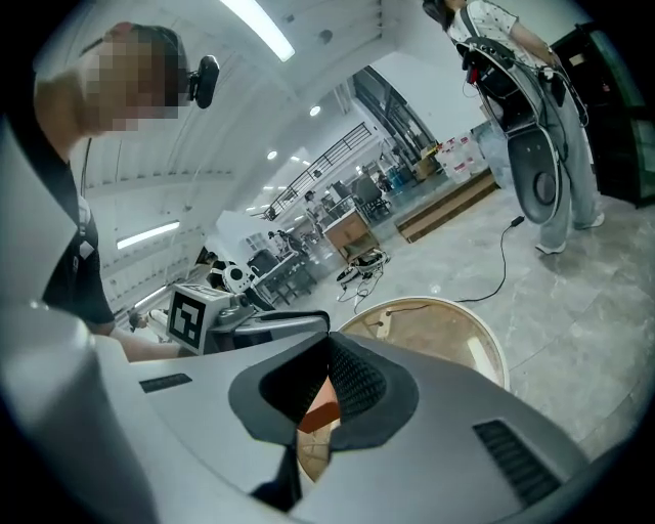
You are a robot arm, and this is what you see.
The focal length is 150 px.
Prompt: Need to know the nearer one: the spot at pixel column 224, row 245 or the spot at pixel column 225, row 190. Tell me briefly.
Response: The spot at pixel column 225, row 190 is closer.

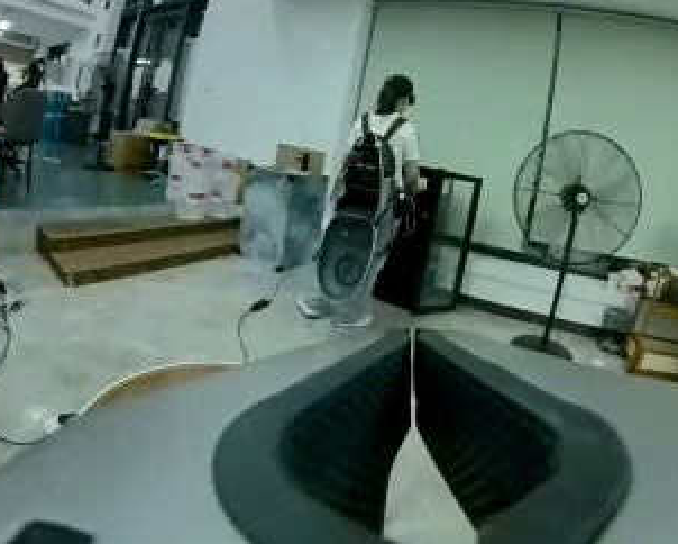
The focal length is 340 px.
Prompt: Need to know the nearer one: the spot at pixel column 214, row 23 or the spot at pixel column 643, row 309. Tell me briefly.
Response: The spot at pixel column 643, row 309 is closer.

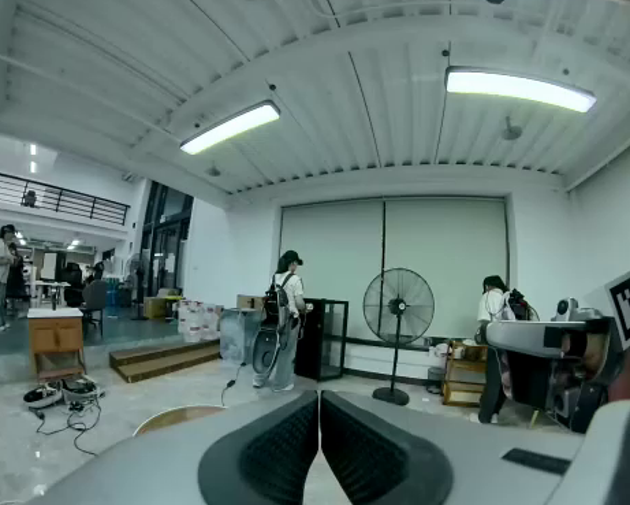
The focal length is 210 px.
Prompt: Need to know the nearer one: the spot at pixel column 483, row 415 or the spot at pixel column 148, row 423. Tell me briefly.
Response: The spot at pixel column 148, row 423 is closer.

